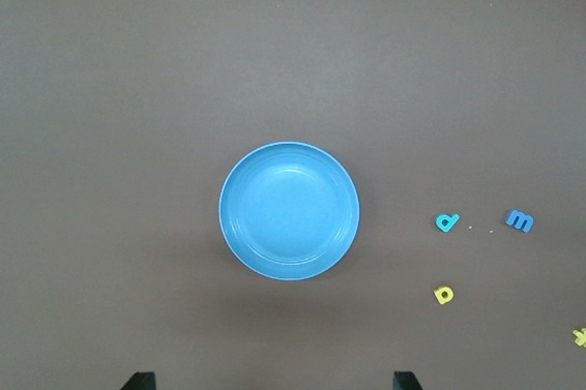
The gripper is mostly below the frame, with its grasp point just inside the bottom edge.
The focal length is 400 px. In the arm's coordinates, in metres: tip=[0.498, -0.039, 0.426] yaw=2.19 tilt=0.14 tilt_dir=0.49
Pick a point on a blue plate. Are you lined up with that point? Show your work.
Blue plate: at (290, 209)
Where the gripper would land: (299, 206)
Offset right in the image ≈ -0.014 m
Offset up in the image ≈ -0.004 m
Image right, in the arm's axes = (cos(yaw), sin(yaw)) = (cos(2.19), sin(2.19)) = (-0.580, 0.814)
Image up, in the arm's axes = (-sin(yaw), cos(yaw)) = (-0.814, -0.580)
Move = offset right × image right + offset up × image up = -0.014 × (-0.580, 0.814) + (-0.004) × (-0.814, -0.580) = (0.011, -0.009) m
Target = tip + move = (0.498, -0.039) + (0.011, -0.009) = (0.509, -0.048) m
Distance to move = √(0.011² + (-0.009)²) = 0.014 m
Lined up (within 0.02 m)? 0.014 < 0.02, so yes
